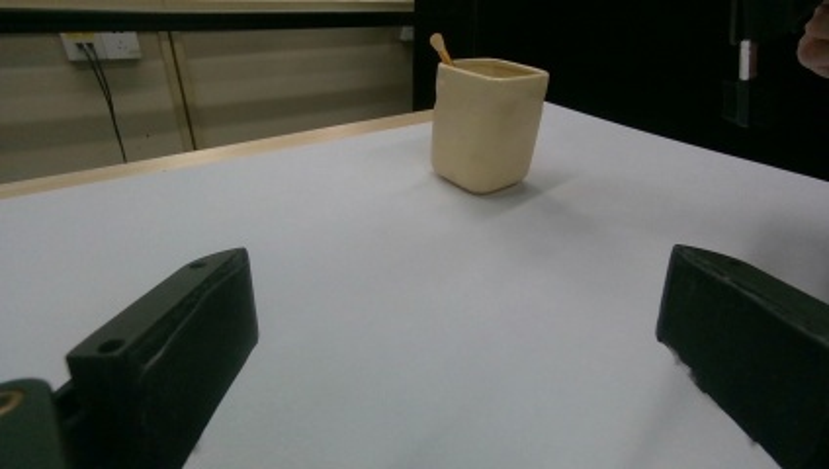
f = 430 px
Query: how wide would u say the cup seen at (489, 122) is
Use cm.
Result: Around 10.0 centimetres across.
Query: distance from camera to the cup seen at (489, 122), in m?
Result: About 0.368 metres.
